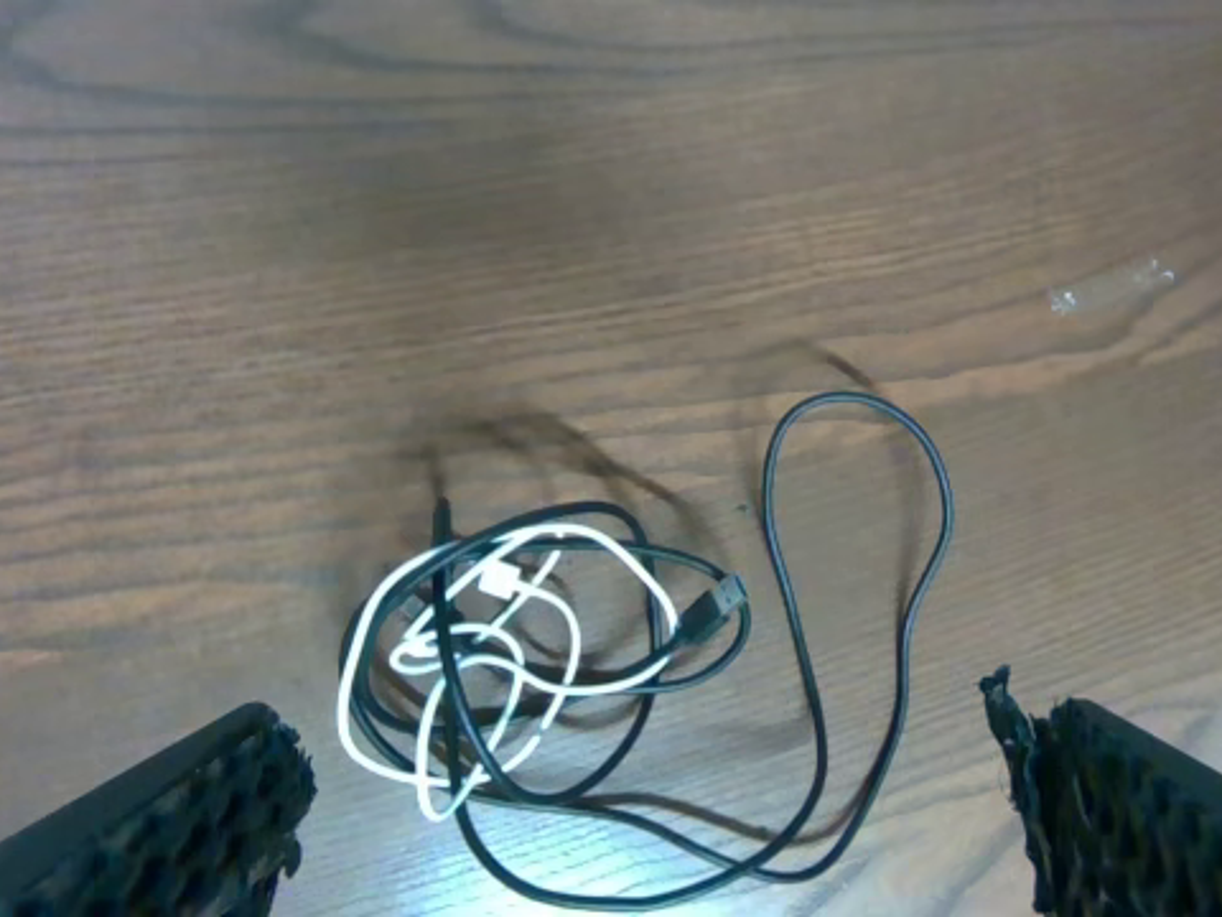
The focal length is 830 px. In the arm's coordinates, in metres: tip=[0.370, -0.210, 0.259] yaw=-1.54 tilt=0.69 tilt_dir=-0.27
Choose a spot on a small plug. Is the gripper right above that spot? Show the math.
Small plug: at (724, 599)
Spot straight below the gripper: (522, 664)
Gap right in the picture ≈ 0.071 m
Gap up in the picture ≈ 0.025 m
Picture right, in the arm's axes = (cos(yaw), sin(yaw)) = (cos(-1.54), sin(-1.54)) = (0.031, -1.000)
Picture up, in the arm's axes = (-sin(yaw), cos(yaw)) = (1.000, 0.031)
Move = gap right · picture right + gap up · picture up = 0.071 · (0.031, -1.000) + 0.025 · (1.000, 0.031) = (0.027, -0.070) m
New position = tip + move = (0.370, -0.210) + (0.027, -0.070) = (0.397, -0.280) m
Length of the move = √(0.027² + (-0.070)²) = 0.075 m
Lined up (within 0.02 m)? 0.075 ≥ 0.02, so no
